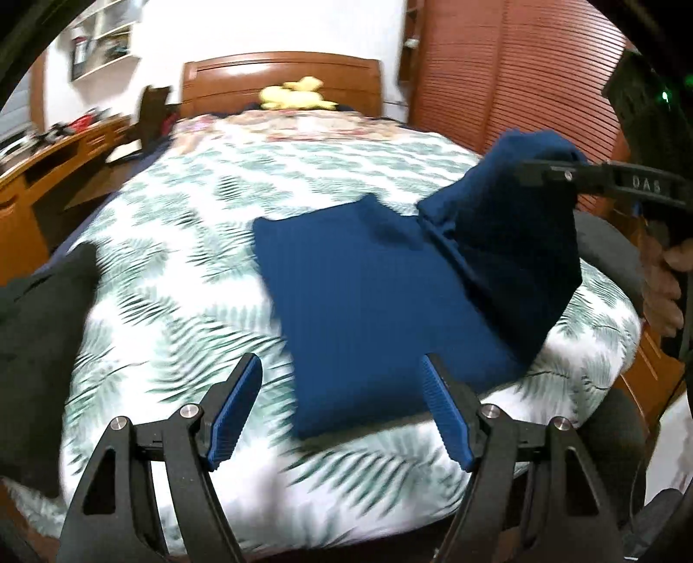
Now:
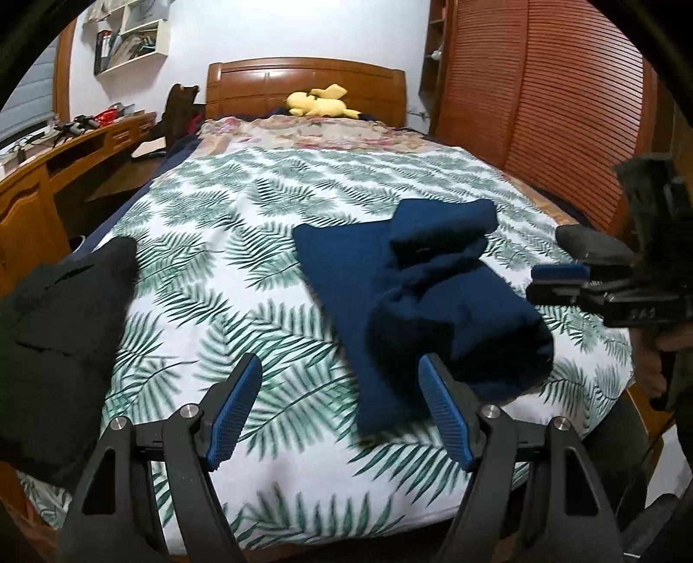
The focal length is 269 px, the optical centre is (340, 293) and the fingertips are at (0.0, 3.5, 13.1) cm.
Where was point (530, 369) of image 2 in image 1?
[506, 362]
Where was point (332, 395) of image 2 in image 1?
[273, 395]
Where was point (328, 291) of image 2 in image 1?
[280, 284]
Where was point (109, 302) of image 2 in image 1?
[71, 309]
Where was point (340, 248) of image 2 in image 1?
[296, 239]
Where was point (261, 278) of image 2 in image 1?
[217, 274]
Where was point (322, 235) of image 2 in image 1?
[280, 227]
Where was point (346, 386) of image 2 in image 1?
[290, 386]
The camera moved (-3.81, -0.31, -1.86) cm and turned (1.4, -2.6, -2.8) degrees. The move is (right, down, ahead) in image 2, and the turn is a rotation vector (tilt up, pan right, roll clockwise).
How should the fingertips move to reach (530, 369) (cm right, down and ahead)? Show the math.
In image 1: (506, 362)
Lens distortion: too large to triangulate
Depth ~ 18.9 cm
Right of the camera ~ 17.0 cm
Down from the camera ~ 6.8 cm
Offset = (right, down, depth) - fingertips = (17.0, 6.8, 18.9) - (0.0, 3.5, 13.1) = (17.0, 3.3, 5.8) cm
Would closing now pinch that exact spot? no
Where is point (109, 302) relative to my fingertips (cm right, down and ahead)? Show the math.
In image 1: (71, 309)
Lens distortion: too large to triangulate
Depth ~ 20.8 cm
Right of the camera ~ -24.8 cm
Down from the camera ~ 1.1 cm
Offset = (right, down, depth) - fingertips = (-24.8, 1.1, 20.8) - (0.0, 3.5, 13.1) = (-24.8, -2.4, 7.7) cm
Would closing now pinch that exact spot? no
